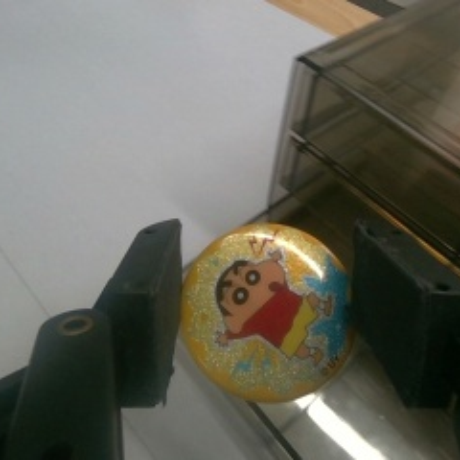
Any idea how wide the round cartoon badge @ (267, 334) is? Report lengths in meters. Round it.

Just about 0.03 meters.

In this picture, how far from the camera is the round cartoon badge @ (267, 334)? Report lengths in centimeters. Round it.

Maybe 8 centimeters.

